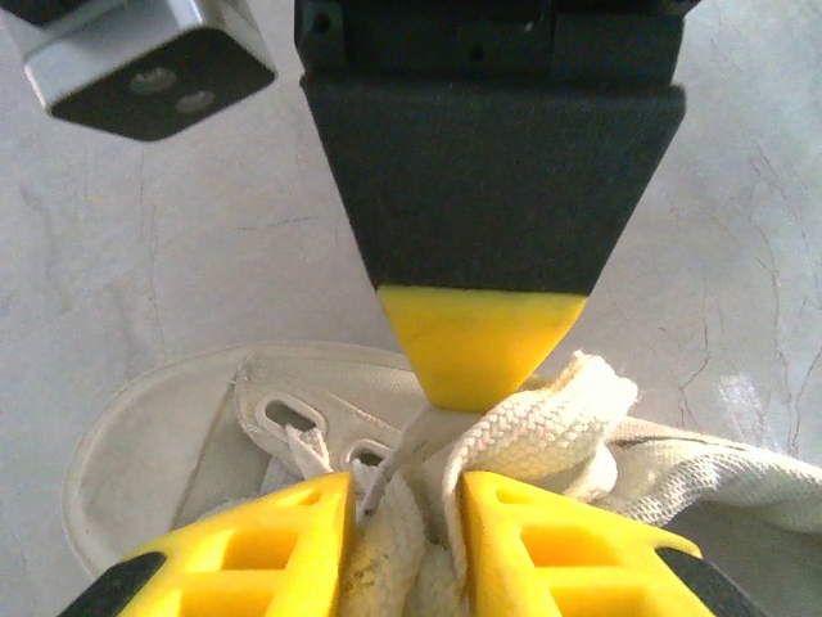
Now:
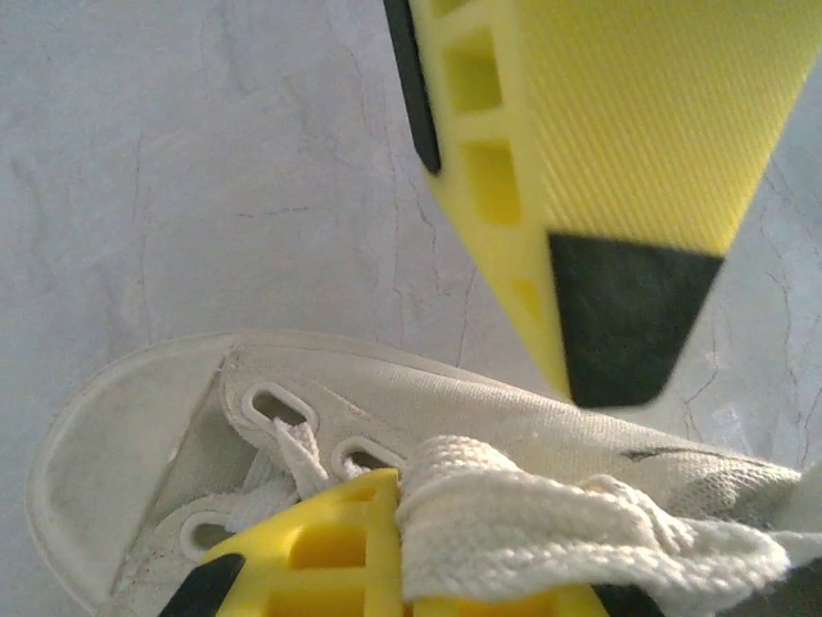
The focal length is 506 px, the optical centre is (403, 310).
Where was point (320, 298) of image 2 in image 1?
[324, 306]
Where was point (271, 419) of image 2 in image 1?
[283, 426]
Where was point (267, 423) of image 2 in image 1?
[279, 430]
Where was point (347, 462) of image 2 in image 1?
[355, 462]
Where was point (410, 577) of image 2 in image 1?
moved
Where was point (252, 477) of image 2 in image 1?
[268, 482]
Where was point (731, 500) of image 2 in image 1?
[712, 480]
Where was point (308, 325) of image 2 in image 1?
[315, 332]
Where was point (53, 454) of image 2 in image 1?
[84, 469]
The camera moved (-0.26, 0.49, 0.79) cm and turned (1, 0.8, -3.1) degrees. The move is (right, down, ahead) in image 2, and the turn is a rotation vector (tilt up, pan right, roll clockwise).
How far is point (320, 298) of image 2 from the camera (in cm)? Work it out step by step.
Match in image 1: (324, 306)
Lens distortion: small
Without the rotation = (324, 306) rotated by (-1, -0.8, 3.1) degrees = (317, 310)
Shift in y = 310 − 298 = 12 px
Pixels from centre = 310 − 310 = 0 px
Depth = (focal length × move down − pixels from centre × move ahead) ÷ shift = (506 × 0.49 − 0 × 0.79) ÷ 12 = (247.94 − 0) ÷ 12 = 247.94 ÷ 12 = 20.7 cm
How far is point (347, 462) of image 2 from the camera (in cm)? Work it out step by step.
Match in image 1: (355, 462)
Lens distortion: small
Without the rotation = (355, 462) rotated by (-1, -0.8, 3.1) degrees = (339, 469)
Shift in x = 339 − 347 = -8 px, too small to triangulate
Estimated depth ≈ 12.3 cm
